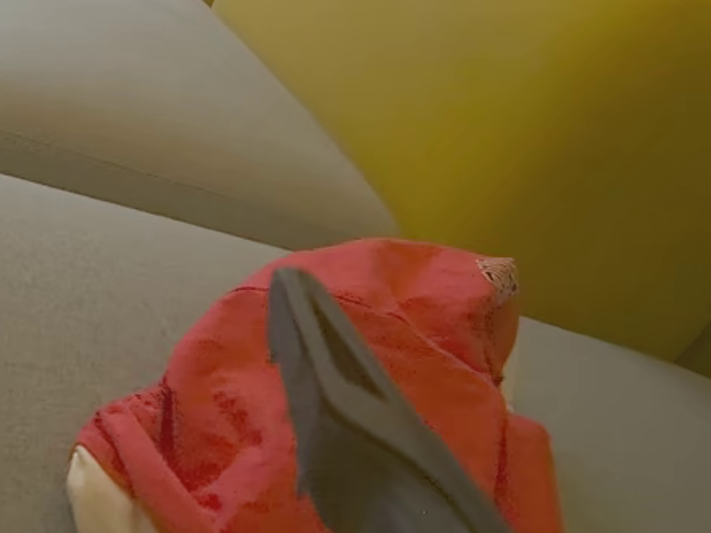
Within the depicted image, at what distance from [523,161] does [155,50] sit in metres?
0.44

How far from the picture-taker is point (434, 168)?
3.034 feet

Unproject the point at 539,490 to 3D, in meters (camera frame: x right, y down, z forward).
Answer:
(0.066, 0.085, 0.350)

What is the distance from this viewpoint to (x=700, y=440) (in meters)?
0.65

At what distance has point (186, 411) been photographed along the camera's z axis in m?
0.29

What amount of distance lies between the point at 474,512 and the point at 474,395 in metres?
0.28

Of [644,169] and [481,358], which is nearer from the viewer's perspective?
[481,358]

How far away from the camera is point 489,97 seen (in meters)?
0.89

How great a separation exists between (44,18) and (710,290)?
2.512ft

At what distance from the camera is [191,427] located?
0.938 feet

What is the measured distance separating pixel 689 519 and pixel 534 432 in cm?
20.7

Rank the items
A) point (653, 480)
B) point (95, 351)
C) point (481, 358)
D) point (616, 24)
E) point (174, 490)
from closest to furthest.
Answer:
point (174, 490), point (95, 351), point (481, 358), point (653, 480), point (616, 24)

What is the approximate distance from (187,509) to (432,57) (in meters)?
0.81

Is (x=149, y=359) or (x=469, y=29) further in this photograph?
(x=469, y=29)

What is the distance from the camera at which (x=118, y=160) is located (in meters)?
0.71

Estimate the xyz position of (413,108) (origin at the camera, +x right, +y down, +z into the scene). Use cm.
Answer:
(6.6, -18.6, 97.9)

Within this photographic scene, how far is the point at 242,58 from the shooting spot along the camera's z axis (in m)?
1.12

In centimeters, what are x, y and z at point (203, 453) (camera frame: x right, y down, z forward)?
(-5.2, 6.5, 28.1)

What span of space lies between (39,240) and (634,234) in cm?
64.0

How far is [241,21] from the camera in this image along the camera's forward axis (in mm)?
1427

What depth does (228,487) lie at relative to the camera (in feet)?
0.88

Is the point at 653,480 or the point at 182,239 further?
the point at 653,480

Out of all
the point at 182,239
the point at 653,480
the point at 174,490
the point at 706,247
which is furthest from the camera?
the point at 706,247
